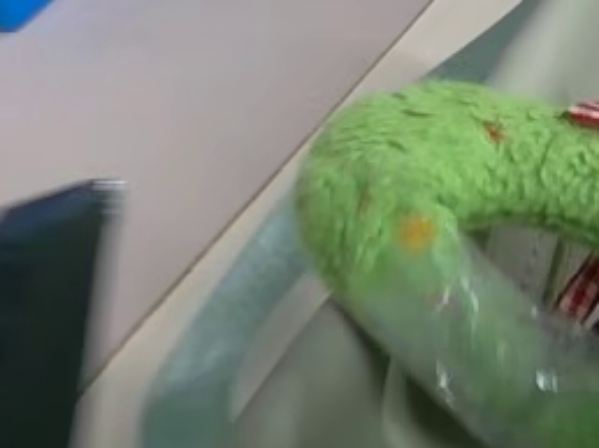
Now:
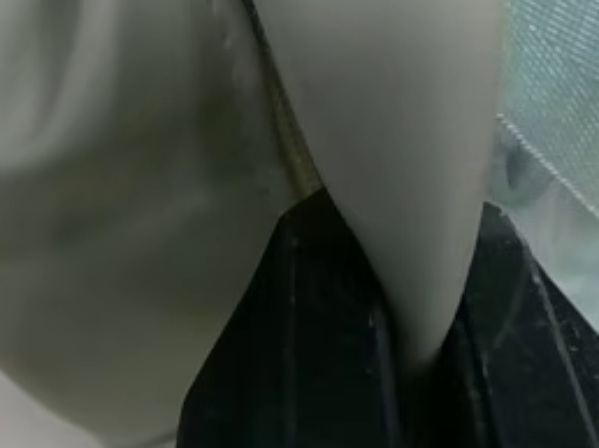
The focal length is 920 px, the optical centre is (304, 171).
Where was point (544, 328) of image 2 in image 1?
on the gripper
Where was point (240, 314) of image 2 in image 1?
on the gripper
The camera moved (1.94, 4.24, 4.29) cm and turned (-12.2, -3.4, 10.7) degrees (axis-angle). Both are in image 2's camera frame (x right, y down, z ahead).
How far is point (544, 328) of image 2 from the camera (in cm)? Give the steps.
In image 1: it moves with the camera, so can't triangulate
Depth by eye: about 6.7 cm
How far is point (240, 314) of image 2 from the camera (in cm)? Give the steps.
In image 1: it moves with the camera, so can't triangulate
Depth by eye: about 6.9 cm
